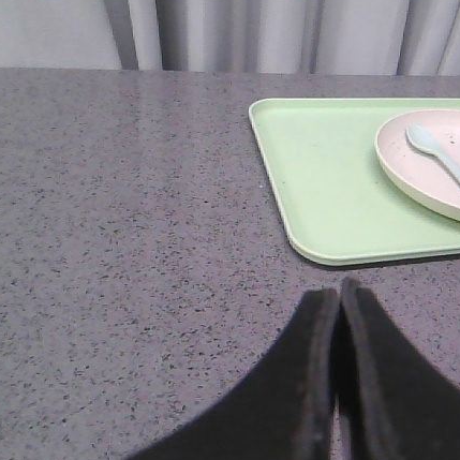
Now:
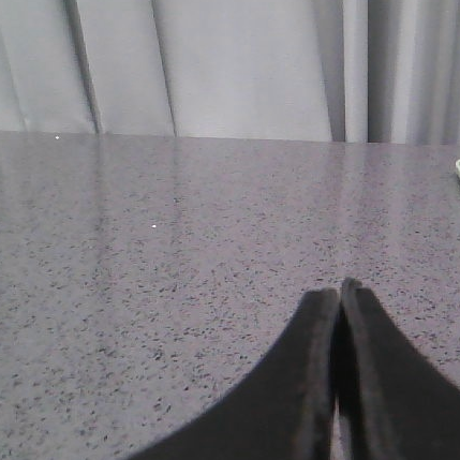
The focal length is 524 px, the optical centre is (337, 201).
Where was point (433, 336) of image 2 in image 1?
[209, 328]
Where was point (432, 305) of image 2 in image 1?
[212, 292]
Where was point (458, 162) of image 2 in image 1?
[251, 107]
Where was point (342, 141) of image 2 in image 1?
[132, 66]
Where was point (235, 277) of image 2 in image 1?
[13, 283]
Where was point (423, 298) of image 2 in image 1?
[204, 286]
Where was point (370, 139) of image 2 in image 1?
[165, 62]
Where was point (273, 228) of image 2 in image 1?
[55, 210]
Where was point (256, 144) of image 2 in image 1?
[30, 75]
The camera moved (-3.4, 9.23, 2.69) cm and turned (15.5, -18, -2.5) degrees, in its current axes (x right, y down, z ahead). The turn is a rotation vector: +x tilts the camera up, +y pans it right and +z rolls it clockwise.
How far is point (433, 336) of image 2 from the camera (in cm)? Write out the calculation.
Same point in image 1: (209, 328)
Lens distortion: small
Corrected for the turn = (209, 328) rotated by (-15.5, 18, 2.5) degrees = (363, 485)
Disparity in y = 485 - 336 = 149 px
Pixels from centre = 485 - 201 = 284 px
Depth = (focal length × move down - pixels from centre × move ahead) / disparity = (524 × 9.23 - 284 × 2.69) / 149 = (4836.52 - 763.96) / 149 = 4072.56 / 149 = 27.3 cm
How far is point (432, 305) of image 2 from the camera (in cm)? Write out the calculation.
Same point in image 1: (212, 292)
Lens distortion: small
Corrected for the turn = (212, 292) rotated by (-15.5, 18, 2.5) degrees = (369, 443)
Disparity in y = 443 - 305 = 138 px
Pixels from centre = 443 - 201 = 242 px
Depth = (focal length × move down - pixels from centre × move ahead) / disparity = (524 × 9.23 - 242 × 2.69) / 138 = (4836.52 - 650.98) / 138 = 4185.54 / 138 = 30.3 cm
